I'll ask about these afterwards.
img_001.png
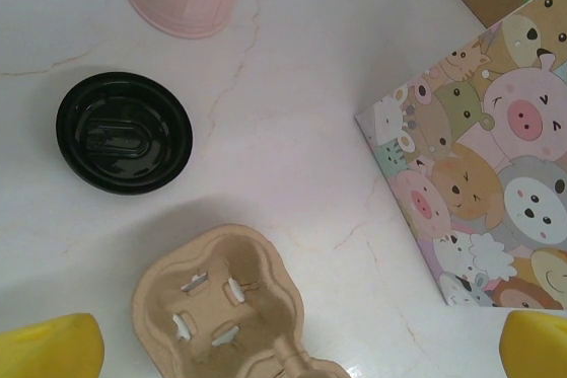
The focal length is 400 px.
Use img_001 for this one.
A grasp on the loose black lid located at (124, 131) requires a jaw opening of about 8.9 cm.
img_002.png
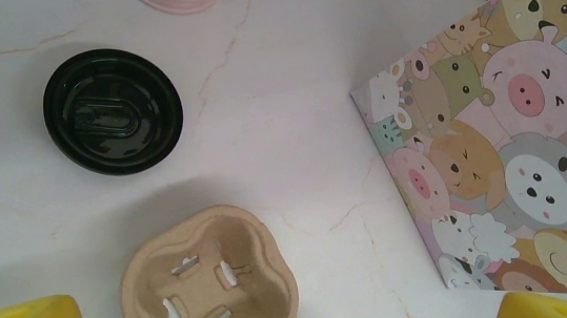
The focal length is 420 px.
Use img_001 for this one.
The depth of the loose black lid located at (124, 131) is 29.1 cm.
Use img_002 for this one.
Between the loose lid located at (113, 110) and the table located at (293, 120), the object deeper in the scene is the table.
